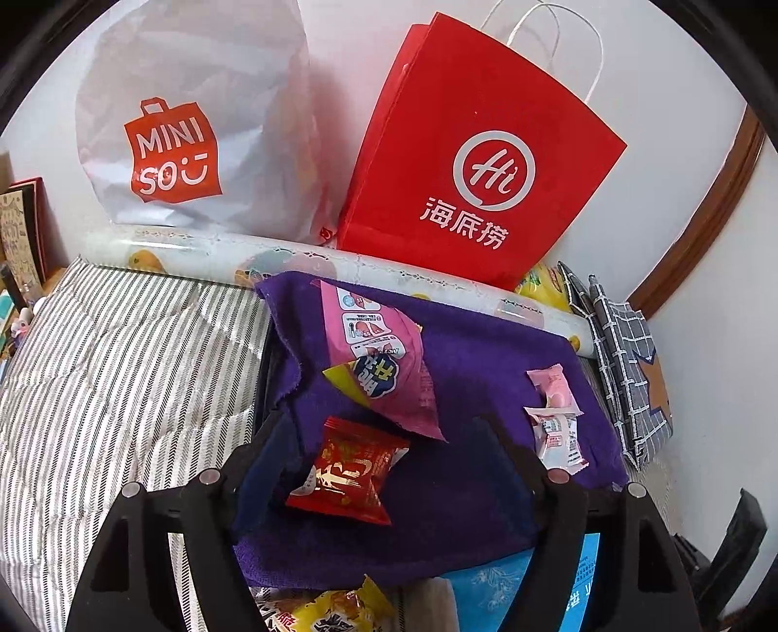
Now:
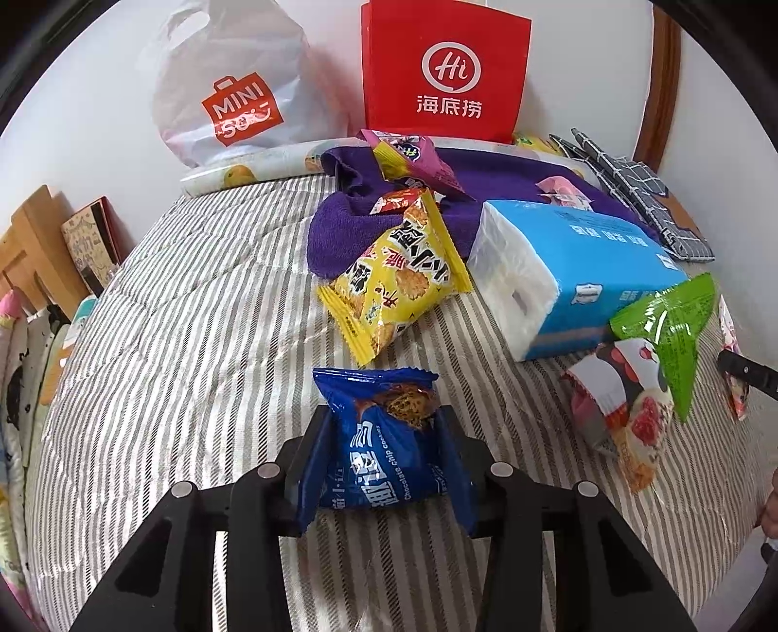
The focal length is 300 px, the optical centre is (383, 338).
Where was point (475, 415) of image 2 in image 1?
out of view
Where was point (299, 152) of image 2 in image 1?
[231, 255]
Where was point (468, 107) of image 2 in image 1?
[489, 232]
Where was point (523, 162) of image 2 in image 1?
[524, 332]
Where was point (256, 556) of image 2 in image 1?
on the gripper
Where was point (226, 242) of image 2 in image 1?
[109, 429]
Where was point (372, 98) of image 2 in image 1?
[363, 183]
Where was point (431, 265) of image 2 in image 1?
out of view
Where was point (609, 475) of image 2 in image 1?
out of view
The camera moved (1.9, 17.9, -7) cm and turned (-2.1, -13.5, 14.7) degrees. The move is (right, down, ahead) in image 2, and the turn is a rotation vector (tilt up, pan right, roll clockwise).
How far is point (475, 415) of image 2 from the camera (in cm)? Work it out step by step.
Same point in image 1: out of view, so can't triangulate
Depth by eye ≈ 13.0 cm
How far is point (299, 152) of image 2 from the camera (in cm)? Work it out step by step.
Same point in image 1: (231, 255)
Lens distortion: too large to triangulate
Depth by eye ≈ 30.2 cm
